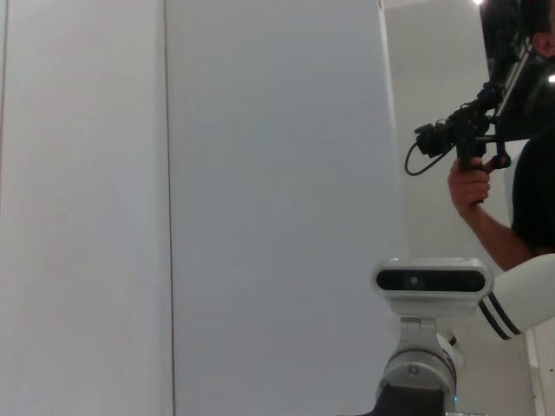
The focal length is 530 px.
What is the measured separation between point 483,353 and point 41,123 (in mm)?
1513

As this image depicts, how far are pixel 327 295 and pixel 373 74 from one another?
378mm

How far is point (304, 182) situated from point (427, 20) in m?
1.373

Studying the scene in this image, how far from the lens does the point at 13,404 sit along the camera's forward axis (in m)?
0.518

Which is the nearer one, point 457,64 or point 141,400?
point 141,400

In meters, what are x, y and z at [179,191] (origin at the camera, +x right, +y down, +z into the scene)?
(-0.161, -0.034, 0.925)

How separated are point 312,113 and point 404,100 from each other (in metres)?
1.126

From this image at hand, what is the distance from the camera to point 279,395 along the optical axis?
0.811m

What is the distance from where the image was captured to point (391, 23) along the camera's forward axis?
1.993 m

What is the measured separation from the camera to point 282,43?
0.940 m

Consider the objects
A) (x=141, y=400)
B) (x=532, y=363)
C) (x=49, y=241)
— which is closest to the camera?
(x=49, y=241)

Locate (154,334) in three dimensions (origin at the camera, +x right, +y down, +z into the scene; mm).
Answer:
(-179, 191, 812)

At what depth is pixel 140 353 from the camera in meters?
0.766

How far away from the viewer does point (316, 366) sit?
811 millimetres

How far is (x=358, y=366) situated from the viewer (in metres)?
0.801

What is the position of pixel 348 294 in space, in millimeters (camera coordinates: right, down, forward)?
(119, 131, 826)

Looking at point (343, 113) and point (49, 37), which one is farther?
point (343, 113)

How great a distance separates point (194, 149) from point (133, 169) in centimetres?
14.5

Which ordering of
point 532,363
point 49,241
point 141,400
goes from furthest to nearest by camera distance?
point 532,363, point 141,400, point 49,241

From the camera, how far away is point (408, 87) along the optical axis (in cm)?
193.0

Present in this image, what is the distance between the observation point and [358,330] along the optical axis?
0.812 meters

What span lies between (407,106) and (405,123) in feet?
0.216

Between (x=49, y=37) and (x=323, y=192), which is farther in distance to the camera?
(x=323, y=192)
